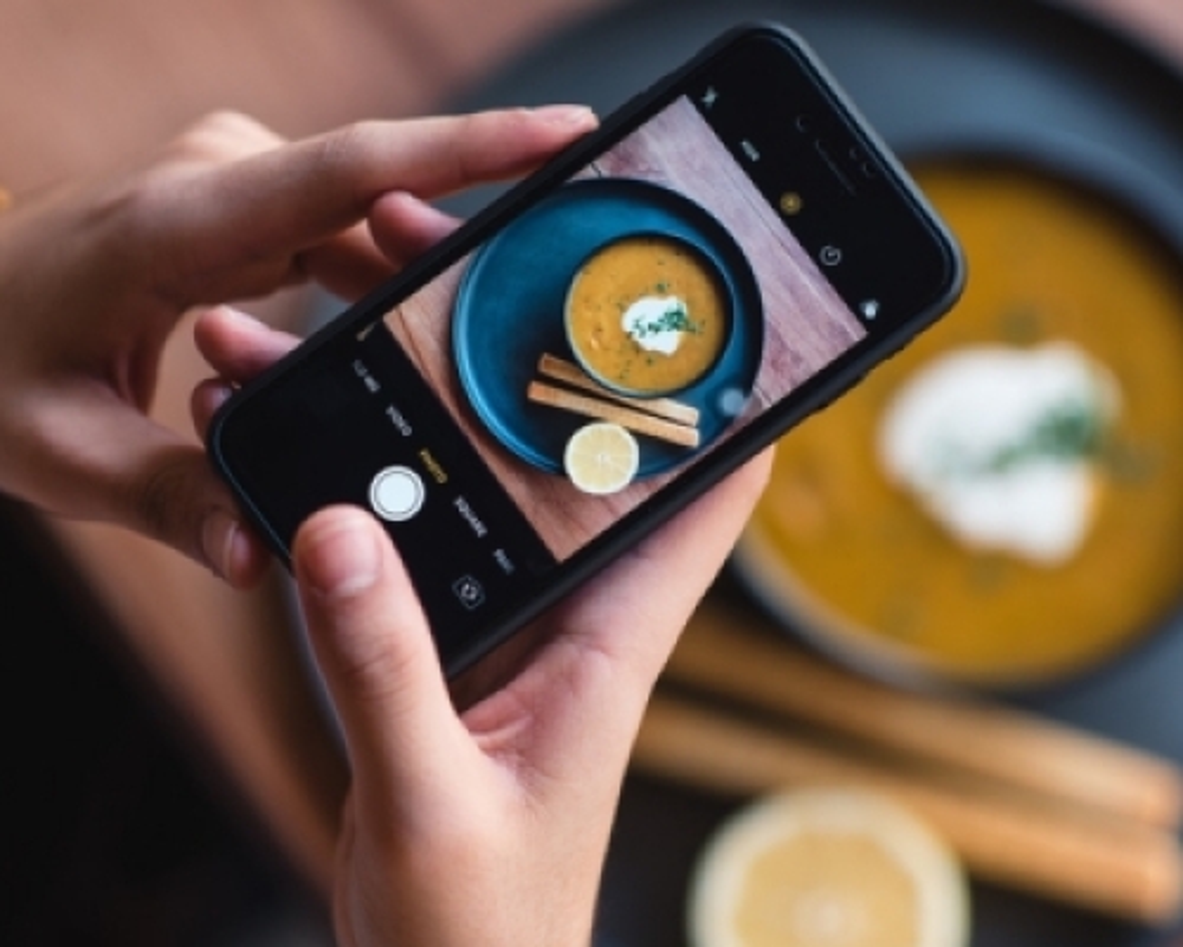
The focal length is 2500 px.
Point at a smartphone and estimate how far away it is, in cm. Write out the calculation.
Position in the image: (602, 337)
Edges: (275, 550), (886, 152)
Size in pixels = √((886 - 275)² + (550 - 152)²) = 729 px
Real size ≈ 14.0 cm
Depth = focal length × real size / size in pixels = 2500 × 14.0 / 729 = 48.0 cm
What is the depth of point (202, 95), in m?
0.646
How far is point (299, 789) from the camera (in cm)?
60.5
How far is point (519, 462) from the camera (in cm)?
48.2
